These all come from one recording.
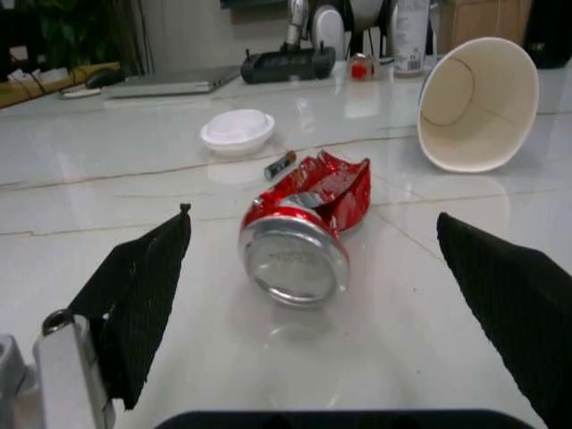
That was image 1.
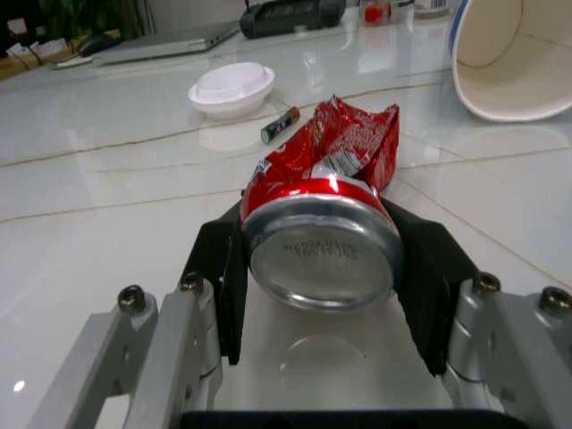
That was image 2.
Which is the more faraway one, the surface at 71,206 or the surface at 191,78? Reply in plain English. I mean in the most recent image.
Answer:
Between the surface at 71,206 and the surface at 191,78, the object deeper in the scene is the surface at 191,78.
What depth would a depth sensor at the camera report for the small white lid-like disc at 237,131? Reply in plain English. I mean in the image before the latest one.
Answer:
Relative to the camera, the small white lid-like disc at 237,131 sits at a depth of 0.373 meters.
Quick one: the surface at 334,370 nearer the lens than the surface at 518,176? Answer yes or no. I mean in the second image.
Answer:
yes
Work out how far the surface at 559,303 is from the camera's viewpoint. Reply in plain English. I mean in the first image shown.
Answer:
The distance between the lens and the surface at 559,303 is 0.071 meters.
